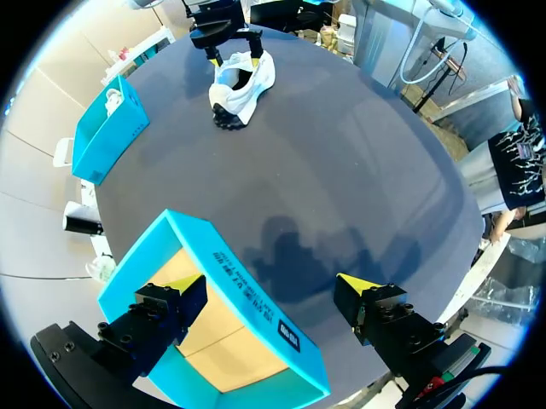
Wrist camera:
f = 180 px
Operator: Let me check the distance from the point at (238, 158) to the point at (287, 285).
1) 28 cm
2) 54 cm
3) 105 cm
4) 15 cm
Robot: 1
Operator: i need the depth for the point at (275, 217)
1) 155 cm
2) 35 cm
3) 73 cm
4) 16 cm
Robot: 2
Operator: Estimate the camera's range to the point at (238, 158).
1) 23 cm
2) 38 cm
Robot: 2
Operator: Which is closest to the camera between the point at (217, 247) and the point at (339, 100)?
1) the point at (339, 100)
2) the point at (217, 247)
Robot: 2
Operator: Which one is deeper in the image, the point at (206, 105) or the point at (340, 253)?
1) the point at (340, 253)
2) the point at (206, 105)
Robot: 2
